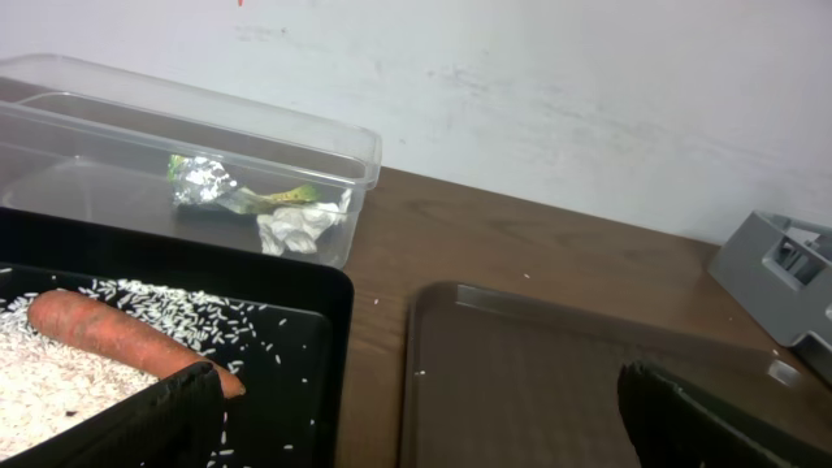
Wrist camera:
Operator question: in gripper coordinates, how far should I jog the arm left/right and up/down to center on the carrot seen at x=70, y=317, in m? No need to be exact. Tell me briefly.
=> It's 0.20 m to the left and 0.08 m down.
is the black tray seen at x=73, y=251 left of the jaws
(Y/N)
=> Y.
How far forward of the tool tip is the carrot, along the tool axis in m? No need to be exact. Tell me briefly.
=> 0.13 m more.
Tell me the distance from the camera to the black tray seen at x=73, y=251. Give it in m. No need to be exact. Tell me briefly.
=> That's 0.30 m.
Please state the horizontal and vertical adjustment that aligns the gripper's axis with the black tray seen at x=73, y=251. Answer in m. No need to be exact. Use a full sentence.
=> It's 0.25 m to the left and 0.07 m down in the gripper's frame.
